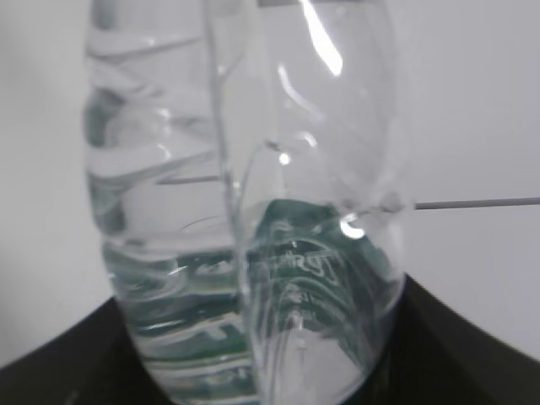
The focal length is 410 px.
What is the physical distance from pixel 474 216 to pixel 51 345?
0.914ft

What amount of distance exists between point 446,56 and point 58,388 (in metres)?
0.29

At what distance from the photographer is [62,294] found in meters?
0.26

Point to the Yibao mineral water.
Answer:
(254,254)

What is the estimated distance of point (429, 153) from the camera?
0.29 meters

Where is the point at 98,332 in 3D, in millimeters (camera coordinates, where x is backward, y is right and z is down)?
(-78, -32, 27)

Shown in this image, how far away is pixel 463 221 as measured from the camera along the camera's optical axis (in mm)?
289

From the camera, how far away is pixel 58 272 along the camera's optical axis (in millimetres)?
254

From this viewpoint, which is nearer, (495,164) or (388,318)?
(388,318)

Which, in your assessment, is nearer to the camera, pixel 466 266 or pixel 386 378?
pixel 386 378

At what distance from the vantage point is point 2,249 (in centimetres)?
21.0

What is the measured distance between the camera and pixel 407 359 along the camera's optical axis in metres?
0.08

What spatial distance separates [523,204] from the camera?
0.28 metres

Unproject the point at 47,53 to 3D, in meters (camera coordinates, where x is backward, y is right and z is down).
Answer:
(-0.262, -0.140, -0.084)

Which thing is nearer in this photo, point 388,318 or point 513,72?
point 388,318

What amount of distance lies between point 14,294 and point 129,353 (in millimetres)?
172

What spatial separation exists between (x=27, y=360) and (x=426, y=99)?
27.3 centimetres

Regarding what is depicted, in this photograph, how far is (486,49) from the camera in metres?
0.27
